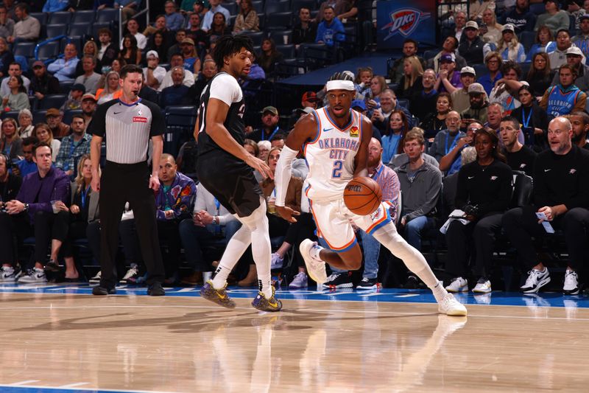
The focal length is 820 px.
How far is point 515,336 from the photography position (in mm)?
4969

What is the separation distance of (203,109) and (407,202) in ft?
11.8

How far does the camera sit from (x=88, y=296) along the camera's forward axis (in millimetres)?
7949

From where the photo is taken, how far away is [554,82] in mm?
10211

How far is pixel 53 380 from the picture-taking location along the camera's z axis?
3.73 m

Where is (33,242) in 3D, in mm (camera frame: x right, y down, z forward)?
(-3374, 590, 10586)

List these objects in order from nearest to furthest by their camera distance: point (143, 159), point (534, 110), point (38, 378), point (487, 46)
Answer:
point (38, 378) → point (143, 159) → point (534, 110) → point (487, 46)

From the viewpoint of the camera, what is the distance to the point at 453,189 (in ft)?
29.0

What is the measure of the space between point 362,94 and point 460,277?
11.5 ft

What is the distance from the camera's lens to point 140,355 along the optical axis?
4371 mm

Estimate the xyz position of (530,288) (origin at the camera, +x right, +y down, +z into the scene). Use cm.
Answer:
(227, 88, 787)

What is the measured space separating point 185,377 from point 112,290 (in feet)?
14.9

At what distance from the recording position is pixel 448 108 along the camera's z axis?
1038cm

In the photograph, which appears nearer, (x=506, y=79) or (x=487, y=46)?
(x=506, y=79)

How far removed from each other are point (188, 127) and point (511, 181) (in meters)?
5.56

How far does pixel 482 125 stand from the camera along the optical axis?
945cm

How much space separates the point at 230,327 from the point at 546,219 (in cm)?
368

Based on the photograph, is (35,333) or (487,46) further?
(487,46)

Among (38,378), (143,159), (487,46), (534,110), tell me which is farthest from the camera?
(487,46)

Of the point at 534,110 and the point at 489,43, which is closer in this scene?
the point at 534,110

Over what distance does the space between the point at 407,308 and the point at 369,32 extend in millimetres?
9252

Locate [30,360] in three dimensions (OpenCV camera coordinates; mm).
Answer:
(-1376, 852, 4270)

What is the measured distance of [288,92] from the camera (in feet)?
44.8
